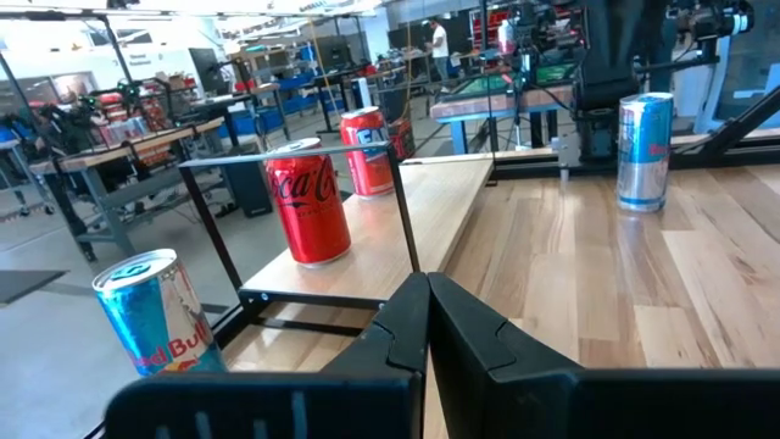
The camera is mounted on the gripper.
What length does the red can seen at (301, 176) have?
Answer: I make the red can seen at (301, 176) about 11.2 centimetres.
How far is the red can seen at (301, 176) from me, looking through this camera?
Answer: It's about 37.2 centimetres away.
Does the red can seen at (301, 176) measure less than 3 centimetres from side to side?
Answer: No.
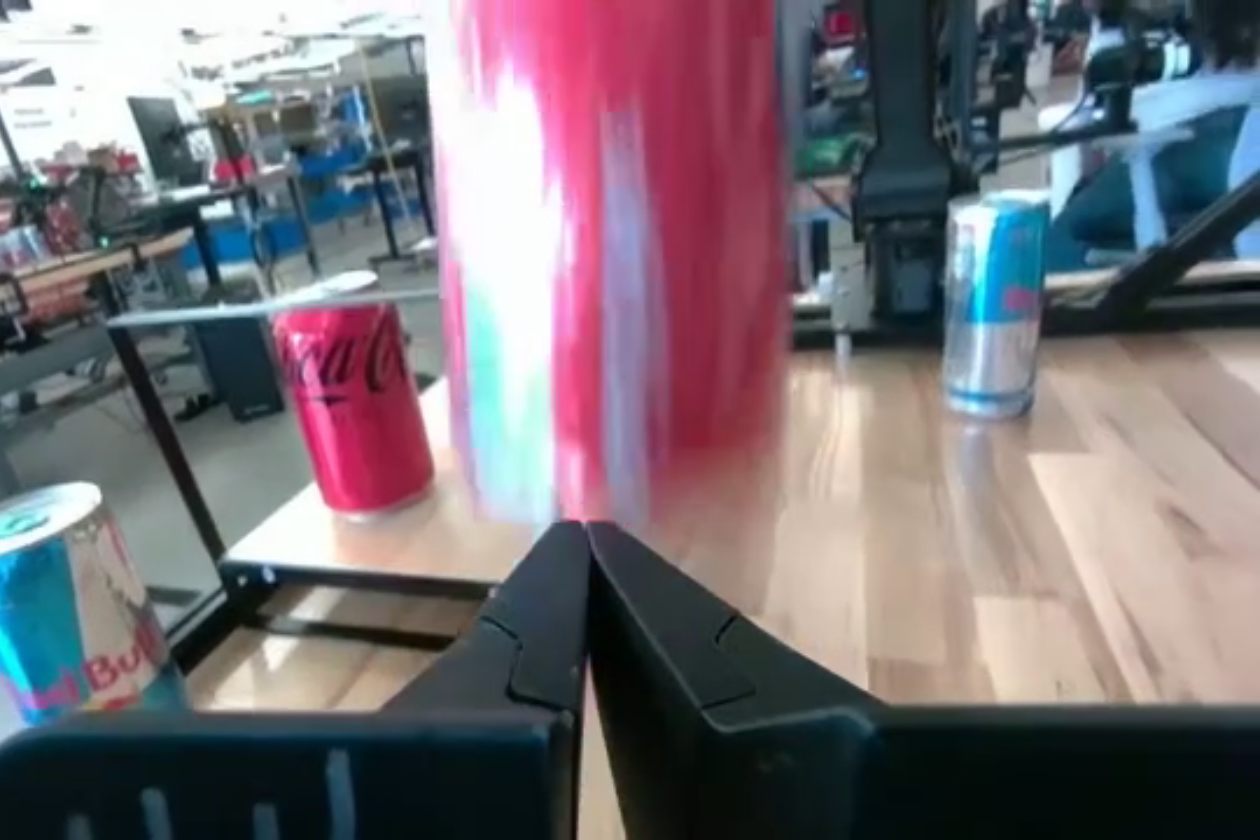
How far is the red can seen at (344, 369) from me, looking through this camera?
Answer: It's about 37.8 centimetres away.
